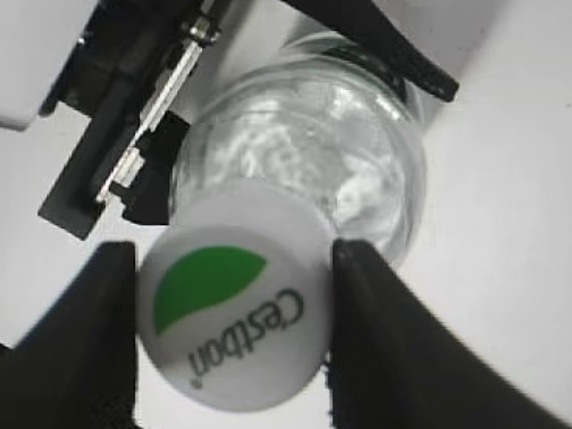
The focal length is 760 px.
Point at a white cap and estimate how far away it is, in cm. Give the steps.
Position in the image: (235, 308)
Edge pixels: (233, 409), (237, 182)
Span in the image = sqrt((237 - 233)^2 + (409 - 182)^2) = 227 px
Real span: about 3.3 cm
Depth = focal length * real span / span in the image = 760 * 3.3 / 227 = 11.0 cm
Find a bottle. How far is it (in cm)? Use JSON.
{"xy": [305, 156], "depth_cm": 14.7}
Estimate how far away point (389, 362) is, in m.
0.083
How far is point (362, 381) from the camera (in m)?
0.094
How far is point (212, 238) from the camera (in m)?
0.107
